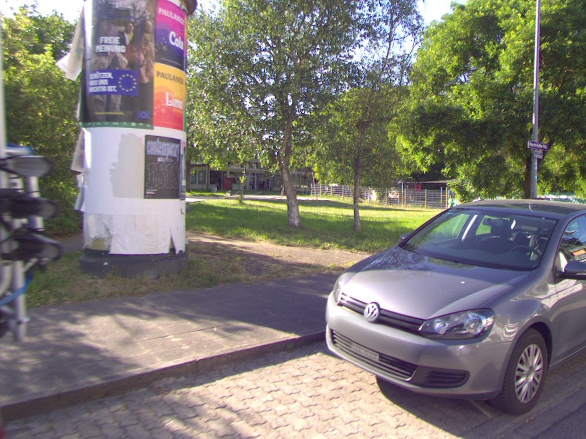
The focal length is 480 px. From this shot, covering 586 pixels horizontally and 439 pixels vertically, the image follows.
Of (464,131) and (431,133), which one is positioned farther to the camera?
(431,133)

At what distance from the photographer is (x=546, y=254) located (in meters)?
3.83

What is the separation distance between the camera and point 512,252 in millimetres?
5036

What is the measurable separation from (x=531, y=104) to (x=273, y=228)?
8135mm

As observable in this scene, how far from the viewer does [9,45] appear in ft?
6.16

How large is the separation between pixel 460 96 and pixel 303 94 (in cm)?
688

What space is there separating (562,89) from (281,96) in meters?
8.15

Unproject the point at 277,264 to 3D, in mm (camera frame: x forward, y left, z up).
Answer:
(8022, 227, -728)

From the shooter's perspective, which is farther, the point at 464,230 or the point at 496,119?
the point at 496,119

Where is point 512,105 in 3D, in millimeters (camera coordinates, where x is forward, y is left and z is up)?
(13353, -6416, 3194)

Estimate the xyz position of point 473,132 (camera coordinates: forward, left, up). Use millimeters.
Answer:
(14187, -5591, 2566)

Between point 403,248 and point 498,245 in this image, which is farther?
point 498,245

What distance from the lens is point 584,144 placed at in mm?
13485

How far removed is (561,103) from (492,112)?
1.86 m

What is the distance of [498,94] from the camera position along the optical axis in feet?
45.9

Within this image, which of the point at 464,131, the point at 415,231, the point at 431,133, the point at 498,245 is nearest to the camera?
the point at 415,231

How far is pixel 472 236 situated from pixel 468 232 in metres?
0.06

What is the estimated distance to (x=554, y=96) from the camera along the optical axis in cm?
1312

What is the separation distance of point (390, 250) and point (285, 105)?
25.9 ft

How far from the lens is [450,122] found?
45.8ft

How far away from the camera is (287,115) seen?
470 inches

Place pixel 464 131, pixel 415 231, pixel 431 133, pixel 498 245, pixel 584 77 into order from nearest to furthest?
1. pixel 415 231
2. pixel 498 245
3. pixel 584 77
4. pixel 464 131
5. pixel 431 133

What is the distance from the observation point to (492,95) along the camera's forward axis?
14.0 metres
